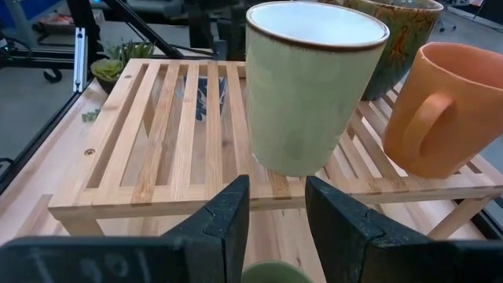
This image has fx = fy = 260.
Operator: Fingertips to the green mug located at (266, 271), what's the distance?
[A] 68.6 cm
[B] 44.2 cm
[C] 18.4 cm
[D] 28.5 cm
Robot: C
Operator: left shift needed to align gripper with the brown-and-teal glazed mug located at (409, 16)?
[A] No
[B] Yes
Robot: A
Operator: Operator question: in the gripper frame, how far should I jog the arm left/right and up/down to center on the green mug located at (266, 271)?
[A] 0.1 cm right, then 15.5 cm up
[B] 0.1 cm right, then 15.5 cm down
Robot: B
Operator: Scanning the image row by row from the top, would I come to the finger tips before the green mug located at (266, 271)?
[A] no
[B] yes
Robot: B
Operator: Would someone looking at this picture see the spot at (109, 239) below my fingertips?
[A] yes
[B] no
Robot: A
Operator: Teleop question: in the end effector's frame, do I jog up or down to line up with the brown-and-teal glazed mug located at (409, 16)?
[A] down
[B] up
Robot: B
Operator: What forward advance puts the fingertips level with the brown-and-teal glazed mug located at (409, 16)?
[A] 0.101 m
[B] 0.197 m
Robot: B
